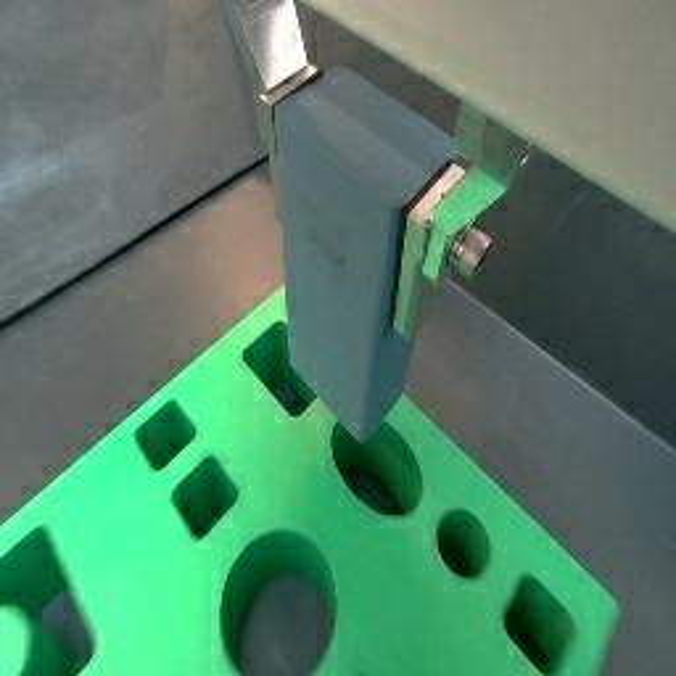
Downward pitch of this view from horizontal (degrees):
48°
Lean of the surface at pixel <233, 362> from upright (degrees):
90°
